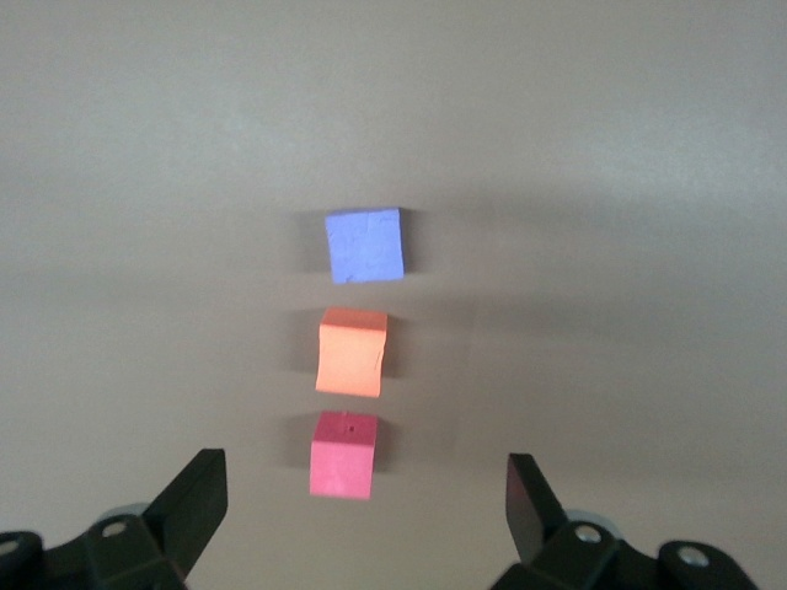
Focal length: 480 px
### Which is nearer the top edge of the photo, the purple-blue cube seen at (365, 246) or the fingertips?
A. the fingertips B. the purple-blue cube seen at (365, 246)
B

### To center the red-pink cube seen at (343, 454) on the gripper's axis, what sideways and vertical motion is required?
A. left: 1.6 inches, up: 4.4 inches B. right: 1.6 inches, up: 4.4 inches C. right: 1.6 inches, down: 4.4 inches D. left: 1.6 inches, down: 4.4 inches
D

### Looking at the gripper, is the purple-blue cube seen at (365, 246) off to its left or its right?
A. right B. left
B

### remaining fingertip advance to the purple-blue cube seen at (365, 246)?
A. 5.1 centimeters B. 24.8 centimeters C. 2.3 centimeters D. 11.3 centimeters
B

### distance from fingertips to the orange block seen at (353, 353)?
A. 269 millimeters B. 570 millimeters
A

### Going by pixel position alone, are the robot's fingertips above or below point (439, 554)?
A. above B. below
A

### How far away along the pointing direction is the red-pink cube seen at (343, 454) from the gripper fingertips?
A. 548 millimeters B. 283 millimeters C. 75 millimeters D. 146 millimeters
B

